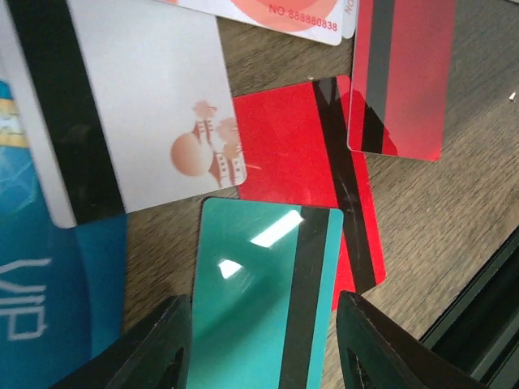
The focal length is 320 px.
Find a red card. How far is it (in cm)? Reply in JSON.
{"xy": [300, 161], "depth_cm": 11.1}
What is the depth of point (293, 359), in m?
0.118
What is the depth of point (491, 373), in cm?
17.7
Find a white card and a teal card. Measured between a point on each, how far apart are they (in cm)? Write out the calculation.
White card: pixel (154, 65), depth ≈ 8.6 cm
Teal card: pixel (268, 262), depth ≈ 10.9 cm
Offset in the image plane ≈ 6.7 cm
Depth offset = 10.9 - 8.6 = 2.3 cm
Distance = √(offset in the image plane² + depth offset²) = √(6.7² + 2.3²) = 7.1 cm
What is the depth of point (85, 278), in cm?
8.4
